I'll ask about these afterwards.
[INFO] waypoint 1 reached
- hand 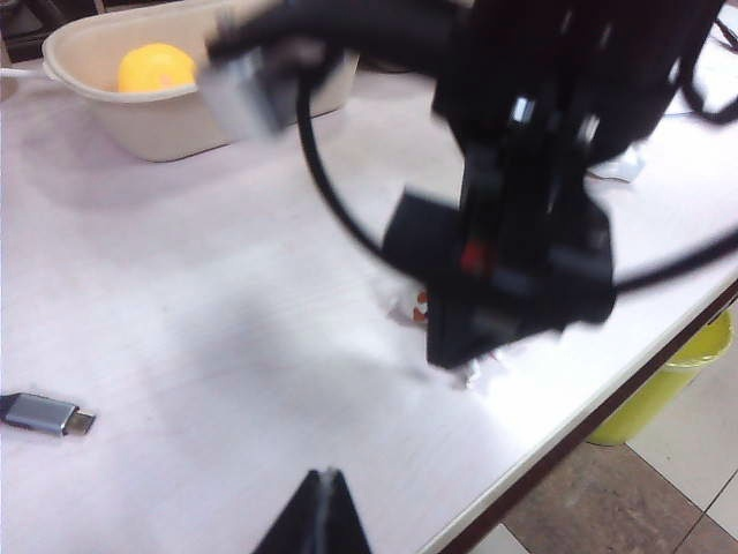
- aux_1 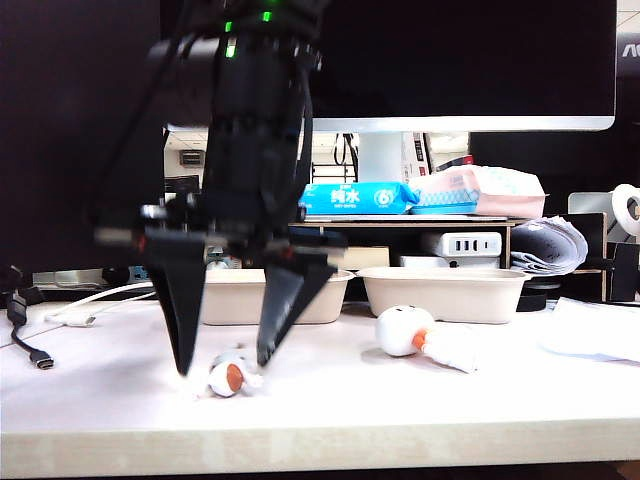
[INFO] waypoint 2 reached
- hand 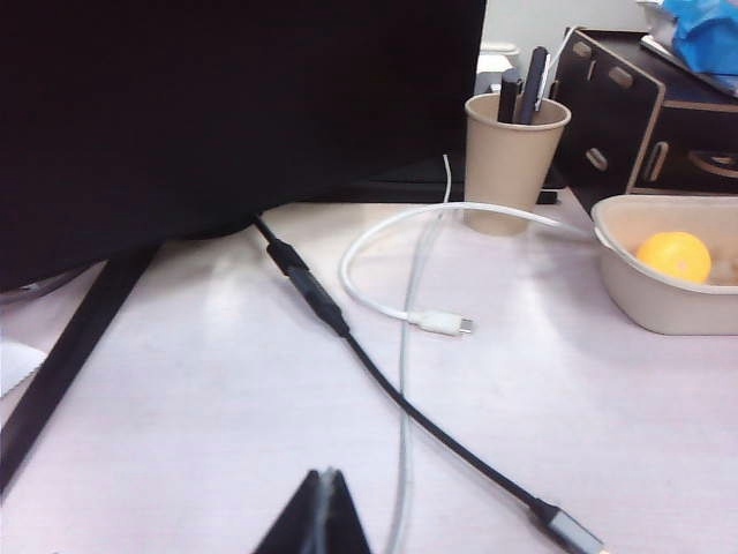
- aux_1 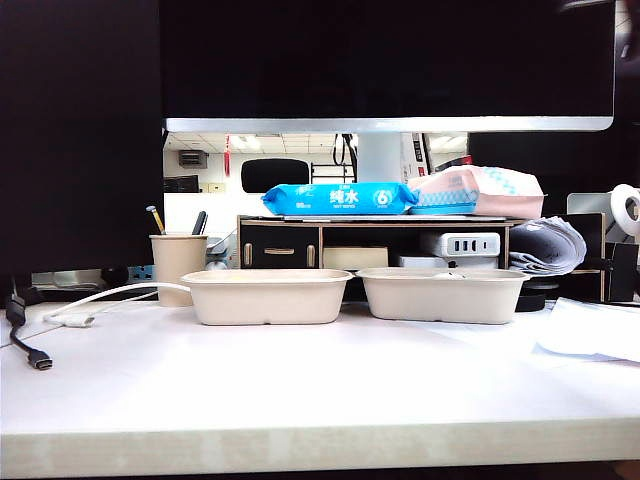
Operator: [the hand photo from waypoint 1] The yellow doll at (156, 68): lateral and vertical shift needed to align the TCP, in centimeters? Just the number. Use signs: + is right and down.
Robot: -11.9, -3.9
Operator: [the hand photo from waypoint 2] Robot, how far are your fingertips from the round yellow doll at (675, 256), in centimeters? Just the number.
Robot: 31.3
